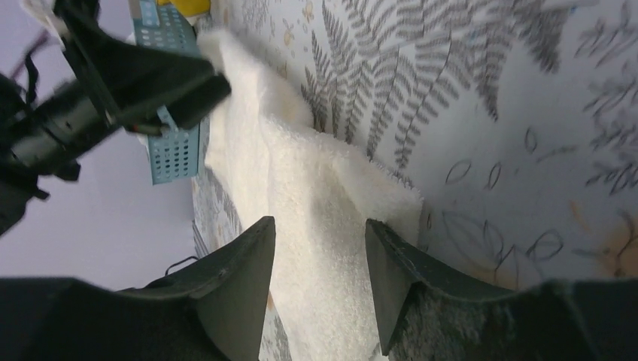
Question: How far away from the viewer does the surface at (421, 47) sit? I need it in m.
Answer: Looks like 0.120 meters.

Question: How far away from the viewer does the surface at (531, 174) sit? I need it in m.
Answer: Looks like 0.092 meters.

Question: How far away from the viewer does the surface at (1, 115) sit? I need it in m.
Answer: Looks like 0.265 meters.

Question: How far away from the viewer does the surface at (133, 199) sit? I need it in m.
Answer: Looks like 0.747 meters.

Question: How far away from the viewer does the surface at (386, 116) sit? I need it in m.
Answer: Looks like 0.142 meters.

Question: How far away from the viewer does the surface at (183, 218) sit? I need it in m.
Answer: Looks like 0.816 meters.

